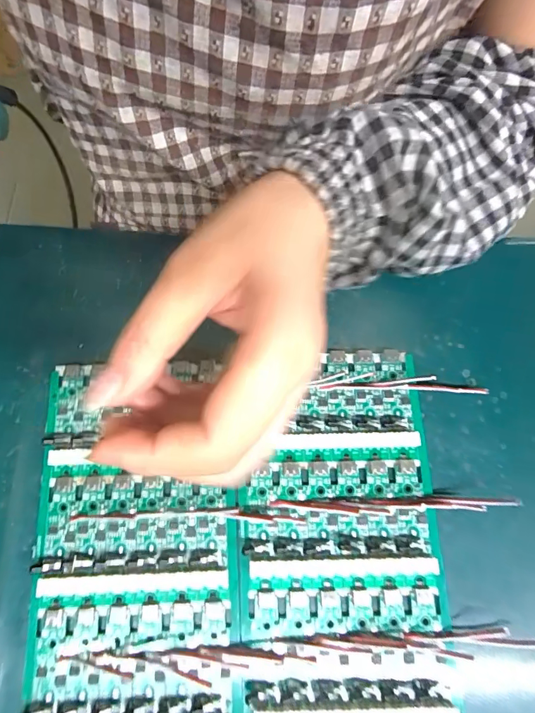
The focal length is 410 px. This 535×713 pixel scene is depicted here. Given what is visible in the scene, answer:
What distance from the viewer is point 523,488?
0.796ft

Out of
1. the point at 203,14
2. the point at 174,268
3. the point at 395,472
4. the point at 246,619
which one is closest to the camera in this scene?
the point at 174,268

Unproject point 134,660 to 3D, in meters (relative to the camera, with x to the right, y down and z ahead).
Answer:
(-0.066, 0.149, 0.203)

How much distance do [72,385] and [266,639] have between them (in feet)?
0.558

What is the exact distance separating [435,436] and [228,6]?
0.238m

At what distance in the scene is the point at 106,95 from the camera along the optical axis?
0.196 m

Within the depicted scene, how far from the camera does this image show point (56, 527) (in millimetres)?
215

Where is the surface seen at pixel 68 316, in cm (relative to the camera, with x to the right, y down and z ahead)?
(-12.7, -2.6, 24.8)

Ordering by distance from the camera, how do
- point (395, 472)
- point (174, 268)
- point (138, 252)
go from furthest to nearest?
1. point (138, 252)
2. point (395, 472)
3. point (174, 268)

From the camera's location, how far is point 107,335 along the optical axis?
247 mm

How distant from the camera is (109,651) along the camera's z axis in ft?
0.667

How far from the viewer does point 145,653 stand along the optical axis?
0.670 ft

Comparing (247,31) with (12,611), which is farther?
(12,611)

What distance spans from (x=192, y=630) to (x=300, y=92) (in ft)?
0.882

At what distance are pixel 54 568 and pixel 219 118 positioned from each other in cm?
25.0

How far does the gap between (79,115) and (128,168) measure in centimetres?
4.3

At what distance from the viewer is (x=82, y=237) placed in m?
0.262

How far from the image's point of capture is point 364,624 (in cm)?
21.6

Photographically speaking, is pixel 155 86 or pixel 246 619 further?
pixel 246 619

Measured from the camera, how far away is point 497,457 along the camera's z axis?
0.245 m

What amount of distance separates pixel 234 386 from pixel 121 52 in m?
0.166

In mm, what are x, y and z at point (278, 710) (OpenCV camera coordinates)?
(4, 166, 201)

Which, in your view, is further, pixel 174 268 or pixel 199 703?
pixel 199 703
